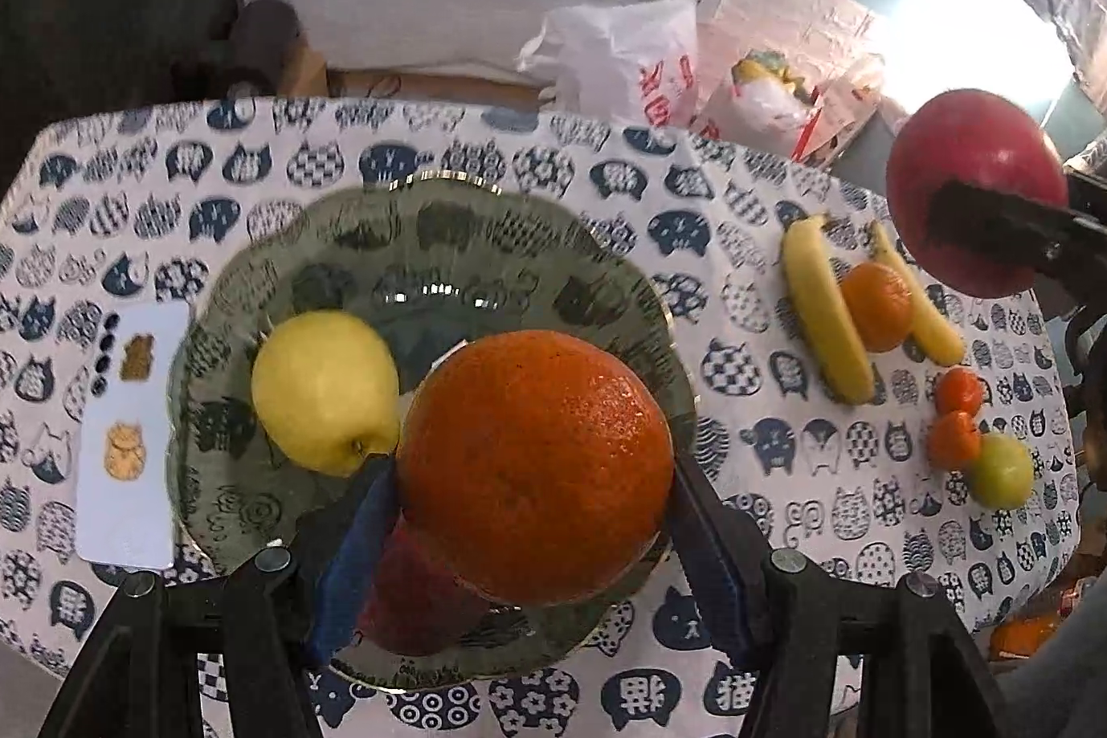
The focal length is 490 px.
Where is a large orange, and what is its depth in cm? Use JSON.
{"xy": [537, 449], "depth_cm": 9.5}
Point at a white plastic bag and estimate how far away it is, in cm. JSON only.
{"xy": [621, 64], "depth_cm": 62.6}
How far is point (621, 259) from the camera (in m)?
0.241
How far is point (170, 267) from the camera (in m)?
0.258
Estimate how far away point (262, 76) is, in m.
0.580
